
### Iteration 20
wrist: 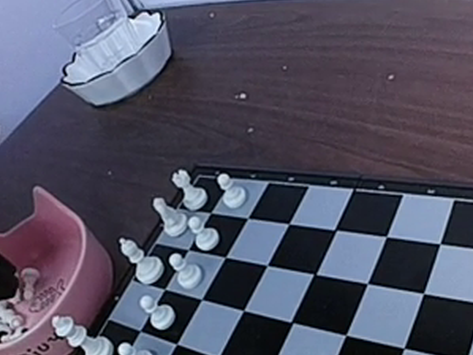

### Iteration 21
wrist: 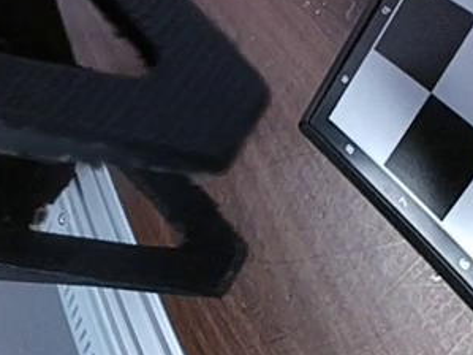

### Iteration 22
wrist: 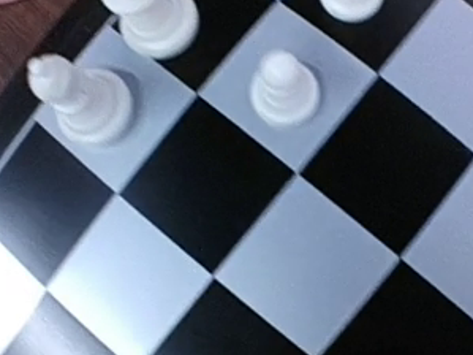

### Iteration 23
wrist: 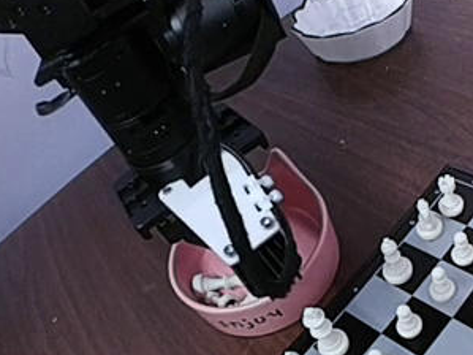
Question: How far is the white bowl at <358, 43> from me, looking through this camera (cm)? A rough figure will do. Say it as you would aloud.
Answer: Fifty-four centimetres

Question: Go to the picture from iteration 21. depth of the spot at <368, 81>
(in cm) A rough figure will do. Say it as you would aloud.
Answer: Twenty centimetres

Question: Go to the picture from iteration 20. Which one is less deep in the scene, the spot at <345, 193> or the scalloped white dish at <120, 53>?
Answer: The spot at <345, 193>

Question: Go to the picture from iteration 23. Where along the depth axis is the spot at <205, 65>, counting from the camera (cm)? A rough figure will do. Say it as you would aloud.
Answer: Twenty-nine centimetres

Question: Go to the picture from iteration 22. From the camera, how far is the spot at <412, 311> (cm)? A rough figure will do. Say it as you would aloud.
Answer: Twelve centimetres

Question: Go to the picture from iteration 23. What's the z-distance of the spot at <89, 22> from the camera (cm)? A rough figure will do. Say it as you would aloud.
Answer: Twenty-five centimetres

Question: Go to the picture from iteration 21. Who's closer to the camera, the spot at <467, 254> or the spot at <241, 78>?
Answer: The spot at <241, 78>

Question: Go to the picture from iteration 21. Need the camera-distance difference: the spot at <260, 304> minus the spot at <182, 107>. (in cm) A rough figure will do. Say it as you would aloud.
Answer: Nineteen centimetres

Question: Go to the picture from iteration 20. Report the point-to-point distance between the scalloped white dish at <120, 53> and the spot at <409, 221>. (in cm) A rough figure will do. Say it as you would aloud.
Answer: Forty-three centimetres

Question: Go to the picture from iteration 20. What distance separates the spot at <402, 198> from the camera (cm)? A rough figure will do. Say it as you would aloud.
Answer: Thirty centimetres

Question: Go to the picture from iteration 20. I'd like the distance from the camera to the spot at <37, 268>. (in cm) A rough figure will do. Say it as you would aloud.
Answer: Forty-three centimetres

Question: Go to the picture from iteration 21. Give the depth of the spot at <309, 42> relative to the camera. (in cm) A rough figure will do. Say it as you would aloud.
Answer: Twenty-four centimetres

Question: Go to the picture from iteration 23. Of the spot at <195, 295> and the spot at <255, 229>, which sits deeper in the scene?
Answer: The spot at <195, 295>

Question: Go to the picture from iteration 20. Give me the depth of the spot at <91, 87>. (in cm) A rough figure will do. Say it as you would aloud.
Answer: Fifty-eight centimetres

